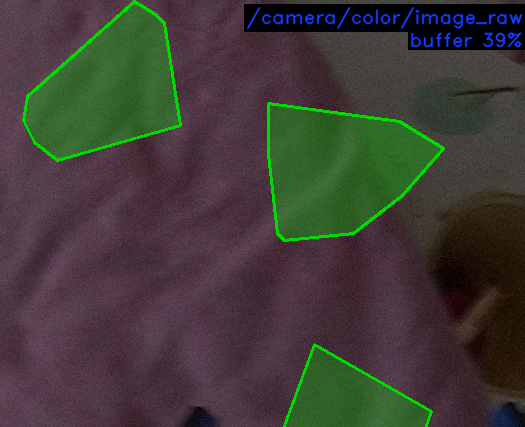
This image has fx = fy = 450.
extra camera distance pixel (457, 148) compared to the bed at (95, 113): 59.7 cm
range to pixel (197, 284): 25.0 cm
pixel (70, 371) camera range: 22.8 cm
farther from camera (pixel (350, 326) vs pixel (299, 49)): Pixel (299, 49)
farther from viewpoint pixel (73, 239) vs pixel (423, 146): Pixel (423, 146)
